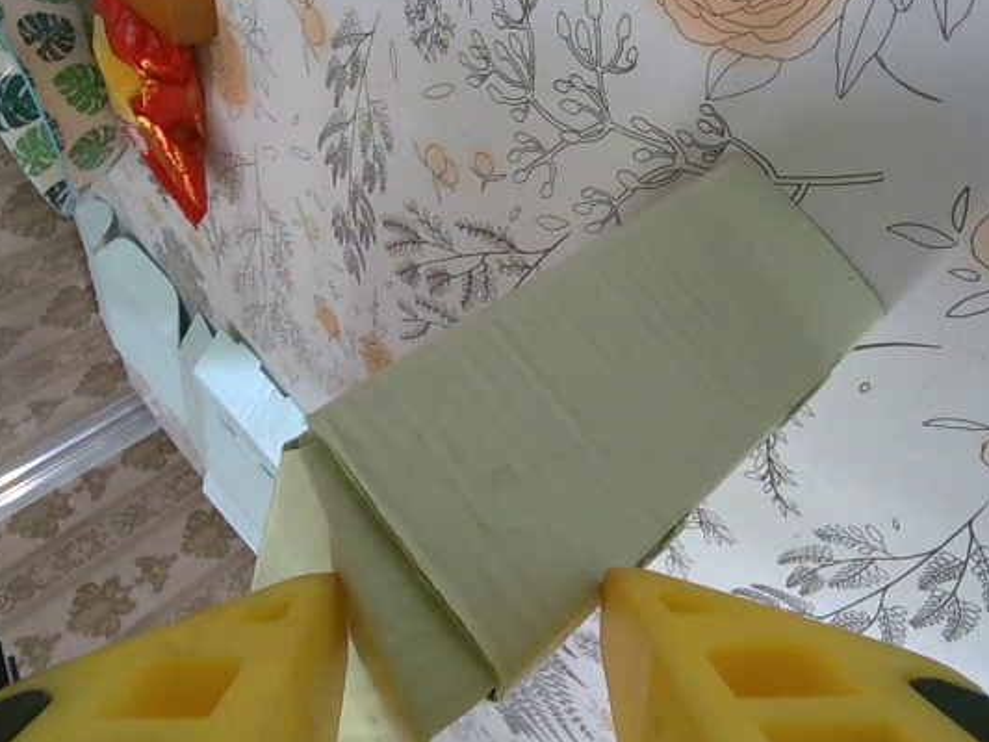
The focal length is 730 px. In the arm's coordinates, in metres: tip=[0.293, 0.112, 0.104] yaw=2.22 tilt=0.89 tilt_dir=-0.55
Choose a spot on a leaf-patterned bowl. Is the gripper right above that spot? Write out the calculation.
Leaf-patterned bowl: pixel (19, 32)
Where the gripper would land: (476, 605)
Offset right in the picture ≈ -0.316 m
Offset up in the picture ≈ -0.013 m (measured parallel to the ground, though from here the point appears above the landing spot)
Picture right, in the arm's axes = (cos(yaw), sin(yaw)) = (cos(2.22), sin(2.22)) = (-0.605, 0.797)
Picture up, in the arm's axes = (-sin(yaw), cos(yaw)) = (-0.797, -0.605)
Move = offset right × picture right + offset up × picture up = -0.316 × (-0.605, 0.797) + (-0.013) × (-0.797, -0.605) = (0.202, -0.244) m
Target = tip + move = (0.293, 0.112) + (0.202, -0.244) = (0.495, -0.132) m
Distance to move = √(0.202² + (-0.244)²) = 0.317 m
Lined up (within 0.02 m)? 0.317 ≥ 0.02, so no
